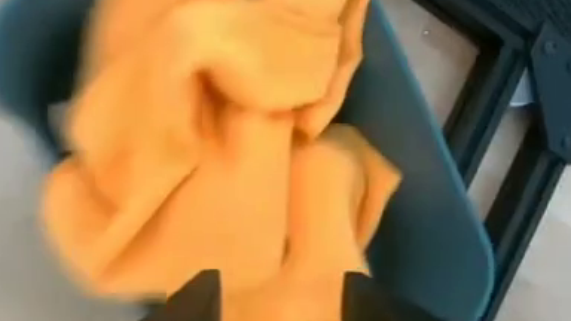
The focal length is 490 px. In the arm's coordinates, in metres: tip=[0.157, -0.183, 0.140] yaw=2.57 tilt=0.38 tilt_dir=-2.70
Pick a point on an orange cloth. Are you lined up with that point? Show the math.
Orange cloth: pixel (207, 190)
Spot straight below the gripper: (230, 250)
Error right in the image ≈ -0.008 m
Error up in the image ≈ 0.021 m
Image right, in the arm's axes = (cos(yaw), sin(yaw)) = (cos(2.57), sin(2.57)) = (-0.841, 0.541)
Image up, in the arm's axes = (-sin(yaw), cos(yaw)) = (-0.541, -0.841)
Move = error right × image right + error up × image up = -0.008 × (-0.841, 0.541) + 0.021 × (-0.541, -0.841) = (-0.005, -0.022) m
Goal = tip + move = (0.157, -0.183) + (-0.005, -0.022) = (0.152, -0.205) m
Length of the move = √((-0.005)² + (-0.022)²) = 0.023 m
Lined up (within 0.02 m)? 0.023 ≥ 0.02, so no
